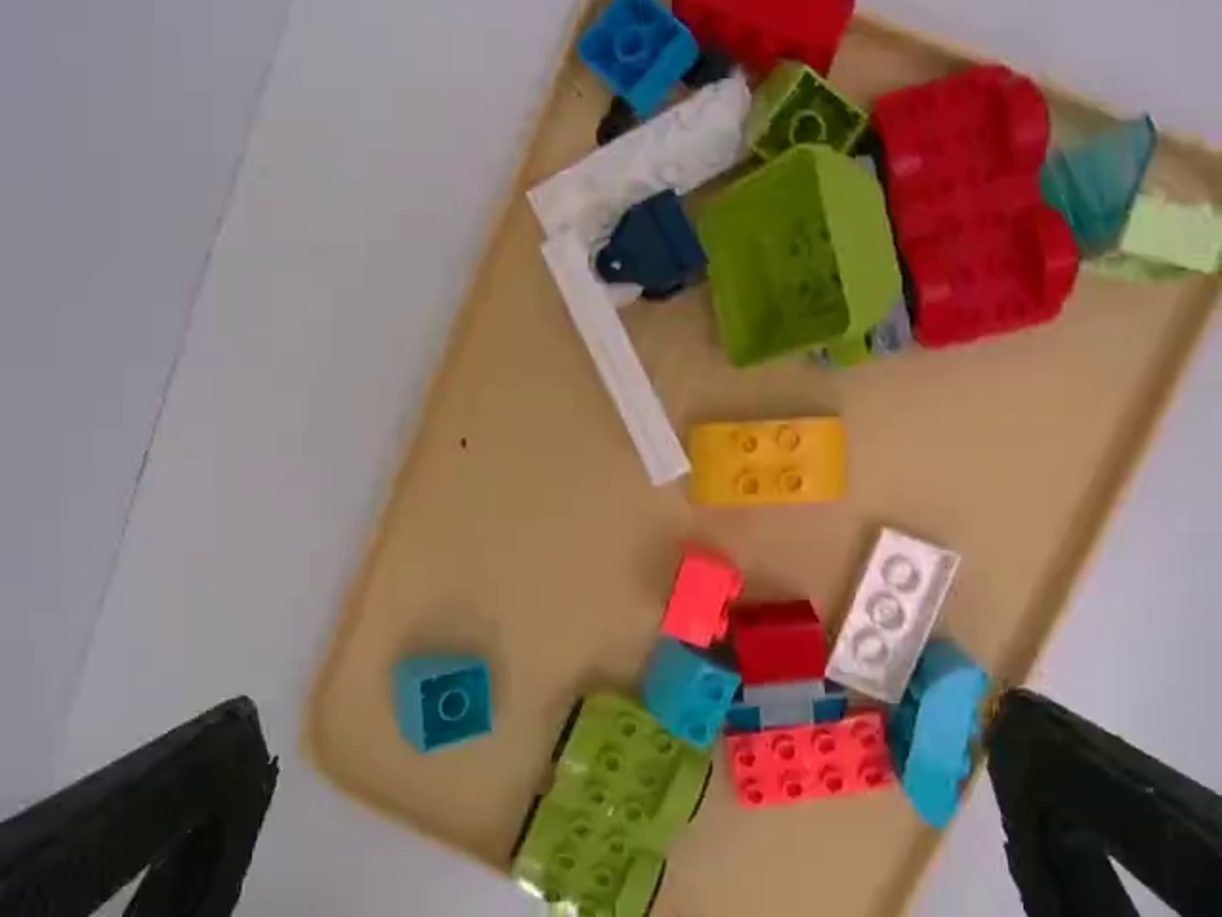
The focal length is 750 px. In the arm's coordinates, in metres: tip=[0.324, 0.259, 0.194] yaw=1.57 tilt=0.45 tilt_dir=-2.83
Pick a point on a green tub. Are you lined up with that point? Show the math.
Green tub: at (800, 258)
Where the gripper would land: (707, 531)
Error right in the picture ≈ 0.035 m
Error up in the picture ≈ 0.098 m
Picture right, in the arm's axes = (cos(yaw), sin(yaw)) = (cos(1.57), sin(1.57)) = (0.001, 1.000)
Picture up, in the arm's axes = (-sin(yaw), cos(yaw)) = (-1.000, 0.001)
Move = error right × picture right + error up × picture up = 0.035 × (0.001, 1.000) + 0.098 × (-1.000, 0.001) = (-0.098, 0.035) m
Target = tip + move = (0.324, 0.259) + (-0.098, 0.035) = (0.226, 0.294) m
Length of the move = √((-0.098)² + 0.035²) = 0.104 m
Lined up (within 0.02 m)? 0.104 ≥ 0.02, so no
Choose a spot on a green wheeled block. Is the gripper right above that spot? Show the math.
Green wheeled block: at (615, 799)
Where the gripper would land: (707, 531)
Error right in the picture ≈ -0.036 m
Error up in the picture ≈ -0.108 m
Picture right, in the arm's axes = (cos(yaw), sin(yaw)) = (cos(1.57), sin(1.57)) = (0.001, 1.000)
Picture up, in the arm's axes = (-sin(yaw), cos(yaw)) = (-1.000, 0.001)
Move = error right × picture right + error up × picture up = -0.036 × (0.001, 1.000) + (-0.108) × (-1.000, 0.001) = (0.108, -0.036) m
Target = tip + move = (0.324, 0.259) + (0.108, -0.036) = (0.432, 0.223) m
Length of the move = √(0.108² + (-0.036)²) = 0.114 m
Lined up (within 0.02 m)? 0.114 ≥ 0.02, so no
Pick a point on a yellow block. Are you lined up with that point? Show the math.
Yellow block: at (764, 461)
Where the gripper would land: (707, 531)
Error right in the picture ≈ 0.023 m
Error up in the picture ≈ 0.030 m
Picture right, in the arm's axes = (cos(yaw), sin(yaw)) = (cos(1.57), sin(1.57)) = (0.001, 1.000)
Picture up, in the arm's axes = (-sin(yaw), cos(yaw)) = (-1.000, 0.001)
Move = error right × picture right + error up × picture up = 0.023 × (0.001, 1.000) + 0.030 × (-1.000, 0.001) = (-0.030, 0.023) m
Target = tip + move = (0.324, 0.259) + (-0.030, 0.023) = (0.294, 0.282) m
Length of the move = √((-0.030)² + 0.023²) = 0.038 m
Lined up (within 0.02 m)? 0.038 ≥ 0.02, so no
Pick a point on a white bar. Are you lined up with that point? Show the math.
White bar: at (615, 362)
Where the gripper would land: (707, 531)
Error right in the picture ≈ -0.030 m
Error up in the picture ≈ 0.066 m
Picture right, in the arm's axes = (cos(yaw), sin(yaw)) = (cos(1.57), sin(1.57)) = (0.001, 1.000)
Picture up, in the arm's axes = (-sin(yaw), cos(yaw)) = (-1.000, 0.001)
Move = error right × picture right + error up × picture up = -0.030 × (0.001, 1.000) + 0.066 × (-1.000, 0.001) = (-0.066, -0.030) m
Target = tip + move = (0.324, 0.259) + (-0.066, -0.030) = (0.258, 0.229) m
Length of the move = √((-0.066)² + (-0.030)²) = 0.072 m
Lined up (within 0.02 m)? 0.072 ≥ 0.02, so no
